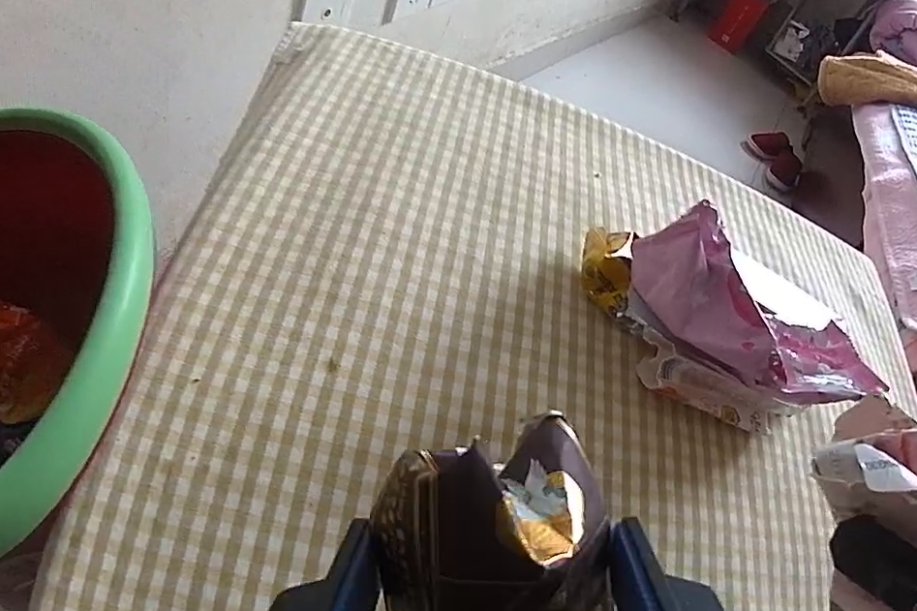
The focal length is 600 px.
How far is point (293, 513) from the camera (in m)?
0.215
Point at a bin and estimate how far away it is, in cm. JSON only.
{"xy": [25, 205], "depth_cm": 25.5}
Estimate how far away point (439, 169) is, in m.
0.335
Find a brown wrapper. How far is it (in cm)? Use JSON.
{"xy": [472, 598], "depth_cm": 9.6}
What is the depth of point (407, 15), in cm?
72.0
